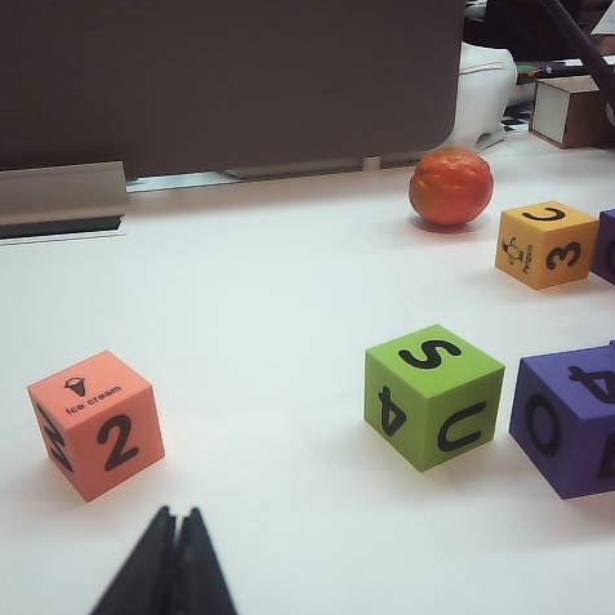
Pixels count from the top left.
For a person standing opposite the camera and facing it, which side of the orange-red block at (97, 426) is the green block at (431, 396) on from their point of view, left or right?
Options: right | left

left

Suppose the image is a map with north at the top. Is the yellow block at (547, 245) north of the orange-red block at (97, 426)?
Options: yes | no

yes

For an observer way out past the yellow block at (547, 245) and the orange-red block at (97, 426), facing the camera, which would be the foreground object, the orange-red block at (97, 426) or the yellow block at (547, 245)?
Options: the orange-red block | the yellow block

the yellow block

Would sliding the orange-red block at (97, 426) rightward in the image start closing the horizontal gap to the purple block at (582, 415)?
Options: no | yes

yes

In the camera image, if the gripper moves a little to the left, is it moving toward or away from the green block at (431, 396)?
Options: toward | away from

away from

Were the yellow block at (547, 245) exchanged with an item placed at the very middle of the picture, in which direction, left or right, would the item be carried?
Options: right | left

right

